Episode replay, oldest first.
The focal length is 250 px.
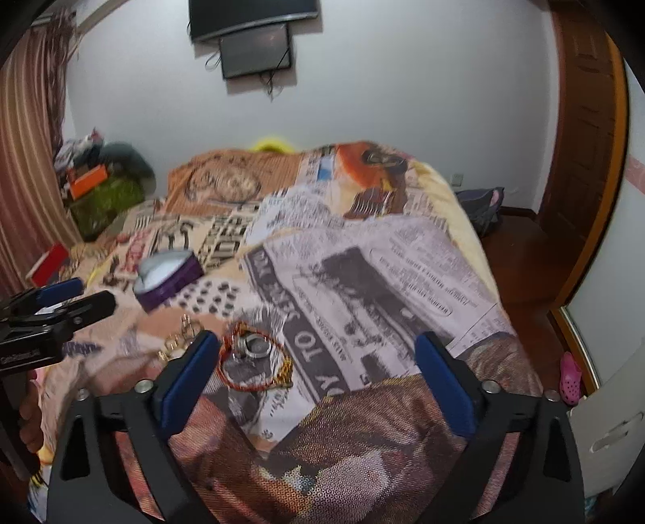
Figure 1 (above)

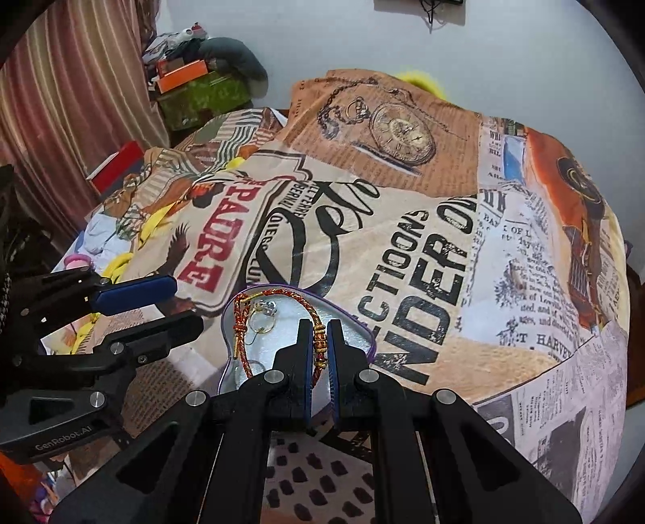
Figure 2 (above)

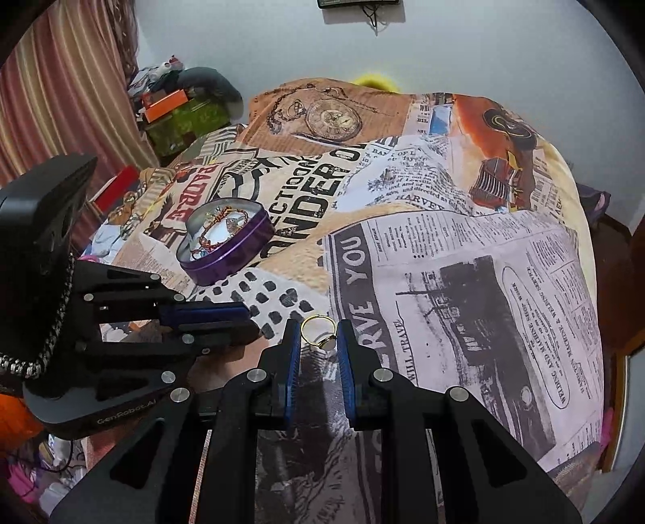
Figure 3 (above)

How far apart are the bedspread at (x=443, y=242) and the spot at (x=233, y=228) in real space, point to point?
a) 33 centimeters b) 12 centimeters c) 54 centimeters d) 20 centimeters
d) 20 centimeters

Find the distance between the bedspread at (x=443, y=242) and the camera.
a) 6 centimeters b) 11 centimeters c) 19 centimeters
c) 19 centimeters

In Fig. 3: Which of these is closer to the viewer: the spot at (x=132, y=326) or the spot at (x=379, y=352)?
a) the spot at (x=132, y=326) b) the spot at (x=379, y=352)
b) the spot at (x=379, y=352)

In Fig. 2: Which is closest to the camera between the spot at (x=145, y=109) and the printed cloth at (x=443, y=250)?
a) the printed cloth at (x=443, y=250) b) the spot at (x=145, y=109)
a) the printed cloth at (x=443, y=250)

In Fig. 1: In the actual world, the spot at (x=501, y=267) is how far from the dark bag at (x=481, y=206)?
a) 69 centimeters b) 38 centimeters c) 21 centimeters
b) 38 centimeters

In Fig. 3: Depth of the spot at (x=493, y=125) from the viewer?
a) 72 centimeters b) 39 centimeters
b) 39 centimeters

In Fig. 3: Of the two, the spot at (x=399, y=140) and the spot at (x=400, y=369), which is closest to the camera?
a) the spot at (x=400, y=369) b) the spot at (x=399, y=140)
a) the spot at (x=400, y=369)

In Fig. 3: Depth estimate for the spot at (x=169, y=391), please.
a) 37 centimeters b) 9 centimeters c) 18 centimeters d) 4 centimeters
b) 9 centimeters

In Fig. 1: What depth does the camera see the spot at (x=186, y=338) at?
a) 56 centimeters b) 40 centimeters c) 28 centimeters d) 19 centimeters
d) 19 centimeters

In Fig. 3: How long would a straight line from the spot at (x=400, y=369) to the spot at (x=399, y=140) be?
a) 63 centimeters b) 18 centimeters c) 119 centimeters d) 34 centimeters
d) 34 centimeters

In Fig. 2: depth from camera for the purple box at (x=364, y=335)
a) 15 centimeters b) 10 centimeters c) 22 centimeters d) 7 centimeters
a) 15 centimeters

